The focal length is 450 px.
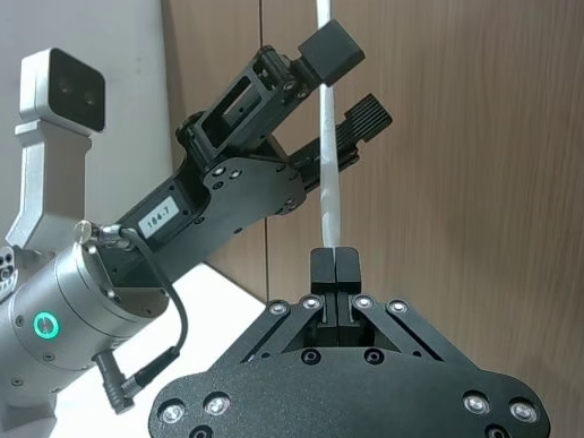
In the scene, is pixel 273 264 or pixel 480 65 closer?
pixel 480 65

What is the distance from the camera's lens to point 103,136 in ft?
2.67

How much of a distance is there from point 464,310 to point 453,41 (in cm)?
23.4

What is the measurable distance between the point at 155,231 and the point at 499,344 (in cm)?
30.1

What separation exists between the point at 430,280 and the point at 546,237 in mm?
120

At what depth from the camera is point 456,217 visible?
15.20 inches

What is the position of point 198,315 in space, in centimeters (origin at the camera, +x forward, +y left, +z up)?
(65.2, 13.5, -13.9)

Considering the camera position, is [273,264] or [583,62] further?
[273,264]

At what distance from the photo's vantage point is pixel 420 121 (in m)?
0.41

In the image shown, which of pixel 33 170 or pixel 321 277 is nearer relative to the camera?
pixel 321 277

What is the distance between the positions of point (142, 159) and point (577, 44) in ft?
2.45

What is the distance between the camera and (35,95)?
0.836 ft

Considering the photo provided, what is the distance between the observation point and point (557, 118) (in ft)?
1.01

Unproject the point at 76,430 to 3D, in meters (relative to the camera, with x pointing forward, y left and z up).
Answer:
(0.443, 0.211, -0.208)

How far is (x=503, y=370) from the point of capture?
1.208ft

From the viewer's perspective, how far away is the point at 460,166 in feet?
1.24

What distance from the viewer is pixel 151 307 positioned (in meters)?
0.24

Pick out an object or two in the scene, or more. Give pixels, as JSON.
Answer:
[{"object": "whitish straw", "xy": [325, 131]}]
